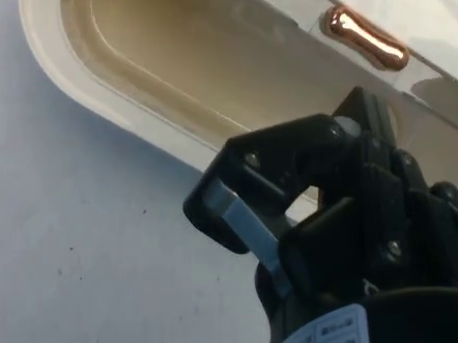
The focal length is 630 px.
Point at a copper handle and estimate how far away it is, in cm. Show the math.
Pixel: (344, 26)
Endpoints: (325, 13), (404, 66)
Apparent size = sqrt((404 - 325)^2 + (66 - 13)^2) = 95 px
Real size ≈ 4.5 cm
Distance from the camera = focal length * real size / apparent size = 630 * 4.5 / 95 = 29.8 cm
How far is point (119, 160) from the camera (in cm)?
55.1
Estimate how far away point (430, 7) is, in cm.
29.9
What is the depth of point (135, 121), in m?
0.411
